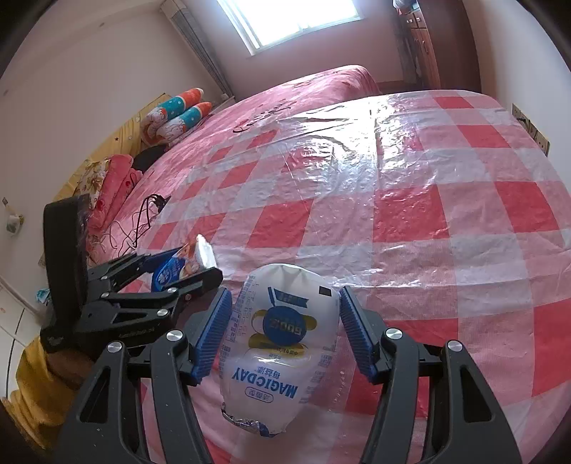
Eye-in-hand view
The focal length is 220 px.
[request] Is the surface at (x=281, y=236) farther from the camera than the white Magicday pouch at (x=282, y=343), or is it the other way around?
[reply] surface at (x=281, y=236)
[request] The surface at (x=404, y=135) vs the surface at (x=218, y=276), which is nearer the lens?
[reply] surface at (x=218, y=276)
[request] Estimate how far the surface at (x=218, y=276) lies from the white Magicday pouch at (x=282, y=343) in the physical scene. Report lengths in centimetres.
[reply] 9.8
[request] Estimate depth: the surface at (x=180, y=180). Report lengths in centimetres.
[reply] 83.6
[request] Distance of the surface at (x=207, y=115) from the lens? Report lengths in centimetres.
[reply] 193.7
[request] Which has the larger distance to the camera, the surface at (x=308, y=114) or the surface at (x=138, y=120)?
[reply] surface at (x=138, y=120)
